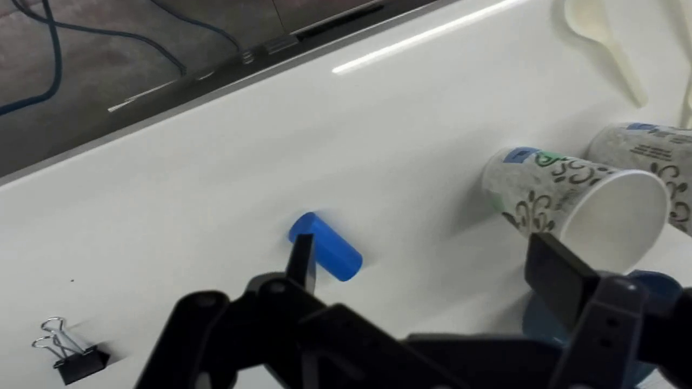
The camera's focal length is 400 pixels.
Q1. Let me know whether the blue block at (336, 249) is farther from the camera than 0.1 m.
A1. yes

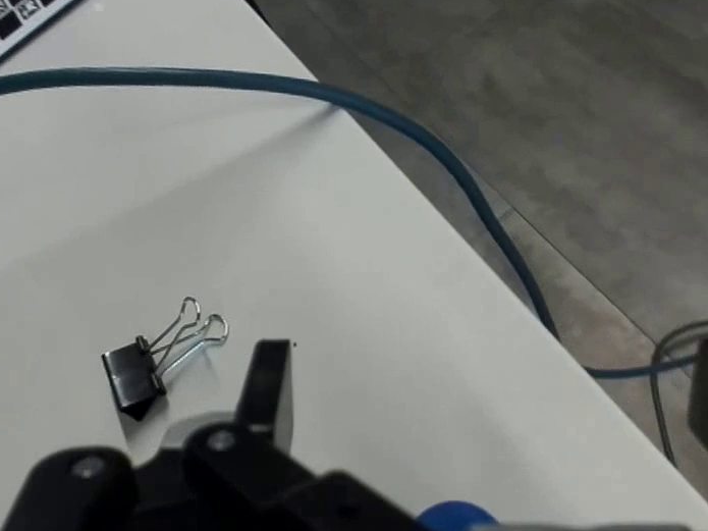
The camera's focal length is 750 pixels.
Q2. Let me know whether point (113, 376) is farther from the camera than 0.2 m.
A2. yes

